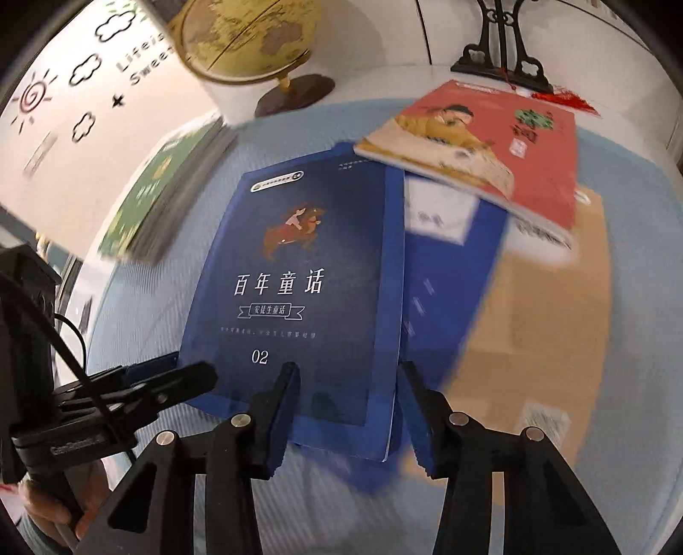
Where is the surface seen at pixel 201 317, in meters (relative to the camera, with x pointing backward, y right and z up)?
(-0.186, -0.112, -0.012)

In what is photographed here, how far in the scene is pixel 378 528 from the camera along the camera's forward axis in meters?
0.108

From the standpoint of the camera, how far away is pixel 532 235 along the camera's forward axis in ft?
0.442

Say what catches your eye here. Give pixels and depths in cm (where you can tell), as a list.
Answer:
- cardboard box (533, 320): 12.0 cm
- dark ornament stand (504, 56)
- globe (252, 38)
- red book (490, 149): 16.2 cm

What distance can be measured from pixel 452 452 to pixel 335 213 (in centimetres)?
16.1

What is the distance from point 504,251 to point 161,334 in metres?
0.286

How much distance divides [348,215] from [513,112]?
222mm

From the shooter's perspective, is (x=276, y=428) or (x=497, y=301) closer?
(x=276, y=428)

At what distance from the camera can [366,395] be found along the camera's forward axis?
0.418 feet

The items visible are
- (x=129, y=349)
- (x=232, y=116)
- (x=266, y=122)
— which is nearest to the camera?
(x=129, y=349)

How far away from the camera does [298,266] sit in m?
0.170

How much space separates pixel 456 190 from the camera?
0.160 metres

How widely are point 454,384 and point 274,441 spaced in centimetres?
9.3

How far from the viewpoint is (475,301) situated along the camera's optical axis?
0.134 metres

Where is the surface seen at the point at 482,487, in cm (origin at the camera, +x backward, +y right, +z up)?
(-4.4, 3.2, -4.4)

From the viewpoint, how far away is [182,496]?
1.86 inches

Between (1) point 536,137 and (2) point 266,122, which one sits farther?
(2) point 266,122

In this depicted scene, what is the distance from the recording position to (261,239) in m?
0.192
